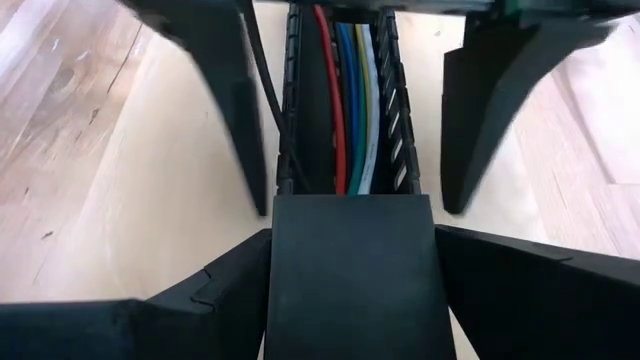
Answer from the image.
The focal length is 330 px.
Prompt: Compare the depth of the point at [438, 333] and the point at [38, 177]; which is closer to the camera?
A) the point at [38, 177]
B) the point at [438, 333]
Response: B

Prompt: Of the two, the point at [529, 314] and the point at [293, 201], which is closest to the camera?
A) the point at [529, 314]
B) the point at [293, 201]
Response: A

Prompt: Depth estimate for the point at [156, 247], please.
A) 5.6 in
B) 11.6 in
Response: A

